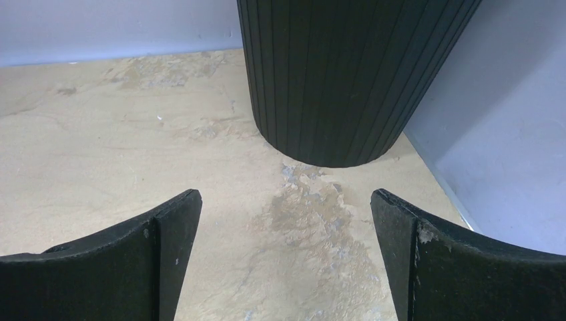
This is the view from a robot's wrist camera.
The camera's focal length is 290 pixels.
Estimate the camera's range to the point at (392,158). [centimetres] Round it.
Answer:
32 centimetres
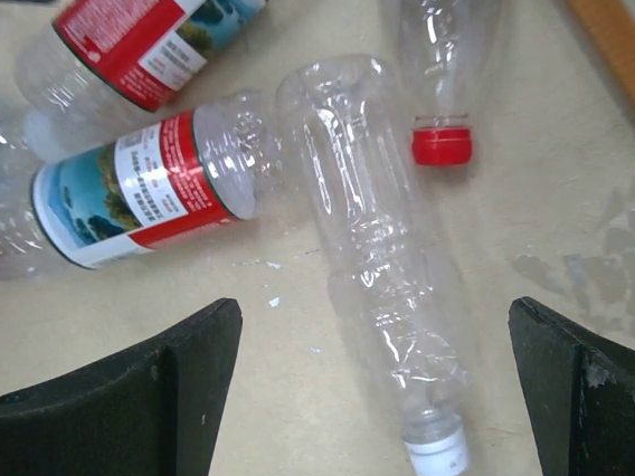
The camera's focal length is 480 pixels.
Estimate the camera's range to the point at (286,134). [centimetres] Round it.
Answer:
24 centimetres
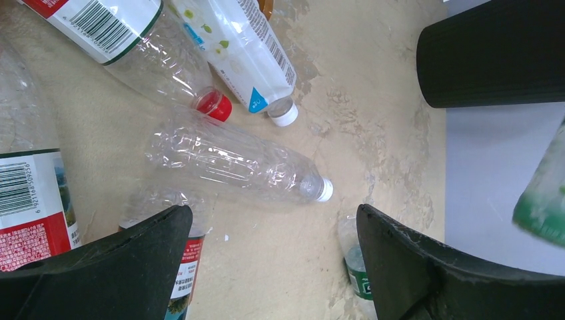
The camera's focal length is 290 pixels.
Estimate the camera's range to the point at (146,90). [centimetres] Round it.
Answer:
22 centimetres
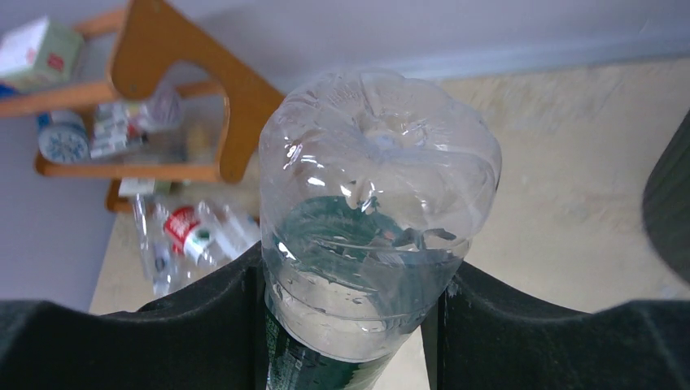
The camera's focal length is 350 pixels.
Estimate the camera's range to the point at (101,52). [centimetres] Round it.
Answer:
37 centimetres
